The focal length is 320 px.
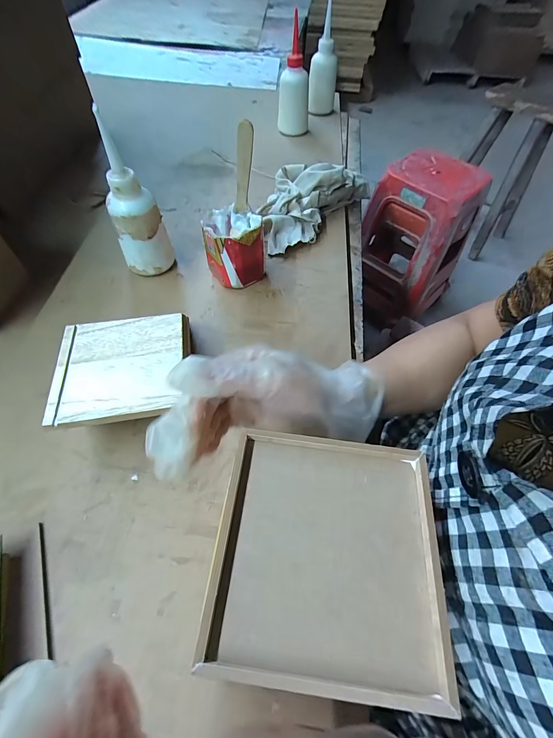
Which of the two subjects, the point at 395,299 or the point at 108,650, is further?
the point at 395,299

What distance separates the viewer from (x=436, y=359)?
0.932 ft

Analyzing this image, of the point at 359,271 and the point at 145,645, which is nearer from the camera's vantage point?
the point at 145,645

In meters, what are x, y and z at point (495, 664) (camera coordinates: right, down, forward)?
(0.103, 0.139, 0.150)

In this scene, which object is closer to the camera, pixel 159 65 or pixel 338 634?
pixel 338 634

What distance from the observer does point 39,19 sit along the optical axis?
50.7 cm

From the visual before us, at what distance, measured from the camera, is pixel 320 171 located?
445mm

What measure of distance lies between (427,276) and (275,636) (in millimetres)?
1157

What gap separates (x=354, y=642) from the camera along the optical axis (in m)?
0.15

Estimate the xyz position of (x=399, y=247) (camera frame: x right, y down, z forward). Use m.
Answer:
(0.549, -0.541, 1.421)

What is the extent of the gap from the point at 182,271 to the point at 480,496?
1.338 feet

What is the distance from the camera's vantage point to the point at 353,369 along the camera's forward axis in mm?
252

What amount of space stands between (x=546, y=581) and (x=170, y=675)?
23.0 cm

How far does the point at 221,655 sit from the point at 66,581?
17.0 centimetres

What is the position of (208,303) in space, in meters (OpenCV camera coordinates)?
(-0.086, -0.083, 0.402)

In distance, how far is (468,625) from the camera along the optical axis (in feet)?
0.55

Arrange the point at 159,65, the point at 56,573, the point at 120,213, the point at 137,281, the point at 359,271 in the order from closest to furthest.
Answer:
the point at 56,573
the point at 120,213
the point at 137,281
the point at 359,271
the point at 159,65

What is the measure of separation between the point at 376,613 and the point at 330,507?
0.165 ft

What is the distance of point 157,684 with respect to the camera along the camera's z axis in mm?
208

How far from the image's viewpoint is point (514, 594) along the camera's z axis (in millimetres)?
145

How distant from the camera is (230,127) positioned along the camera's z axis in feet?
2.60

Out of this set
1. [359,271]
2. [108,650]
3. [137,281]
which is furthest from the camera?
[359,271]

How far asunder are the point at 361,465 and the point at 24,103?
88.0cm
